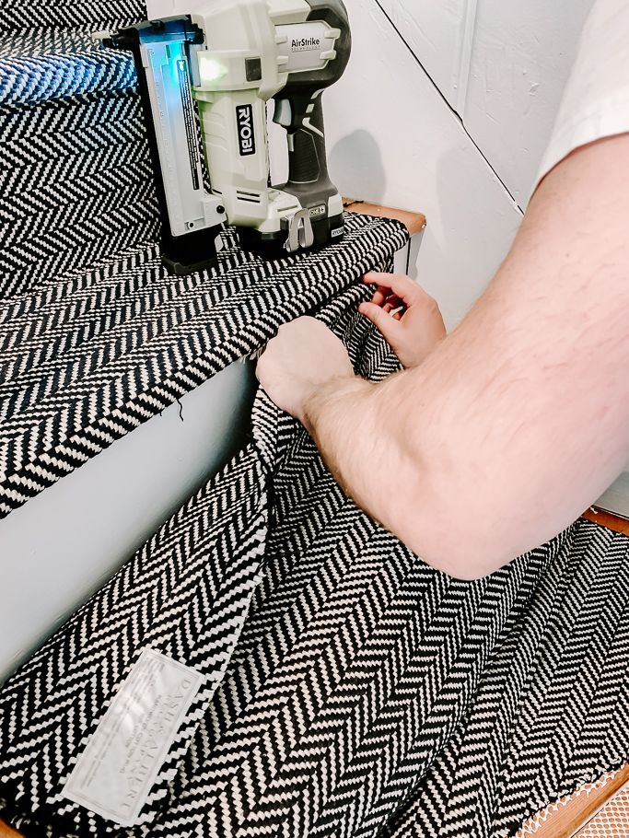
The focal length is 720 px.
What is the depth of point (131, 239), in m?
0.723
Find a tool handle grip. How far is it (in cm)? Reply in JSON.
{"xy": [307, 146], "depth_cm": 71.0}
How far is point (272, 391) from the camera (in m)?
0.619
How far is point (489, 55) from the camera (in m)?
0.761
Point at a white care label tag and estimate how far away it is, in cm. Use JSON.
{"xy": [133, 738], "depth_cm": 47.6}
